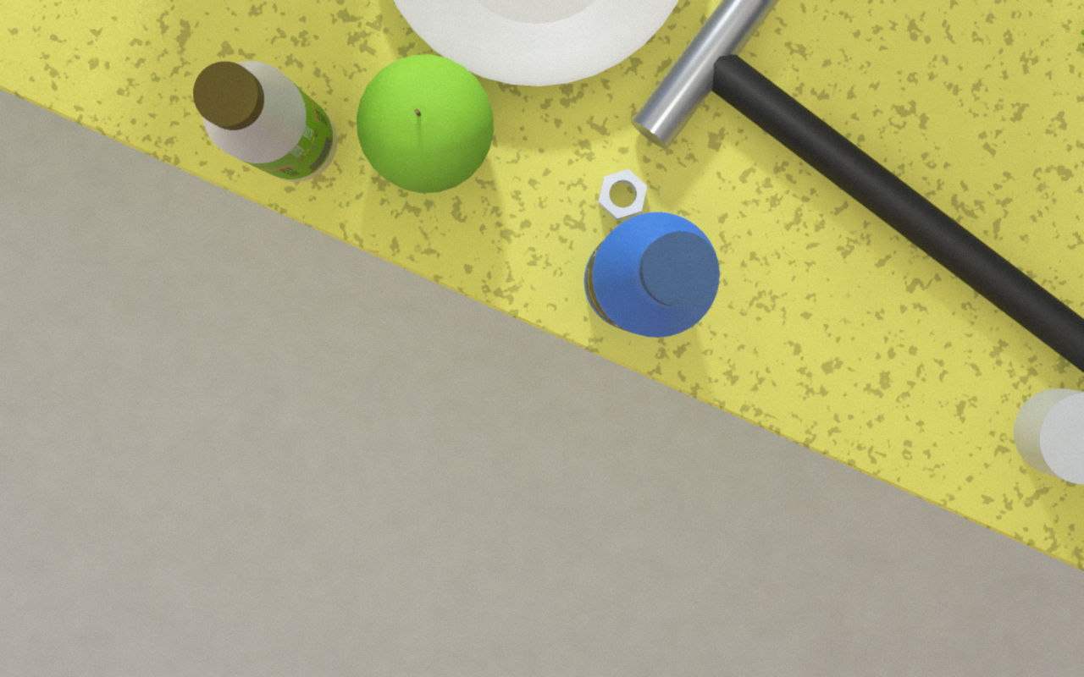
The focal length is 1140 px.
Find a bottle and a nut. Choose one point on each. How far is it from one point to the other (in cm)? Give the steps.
Bottle: pixel (653, 275), depth ≈ 45.3 cm
Nut: pixel (633, 183), depth ≈ 66.9 cm
Offset across the image ≈ 6.6 cm
Depth offset = 66.9 − 45.3 = 21.6 cm
Distance = √(offset across the image² + depth offset²) = √(6.6² + 21.6²) = 22.6 cm
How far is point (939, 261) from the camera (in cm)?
66.9
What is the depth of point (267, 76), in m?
0.56
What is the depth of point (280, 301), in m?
1.32
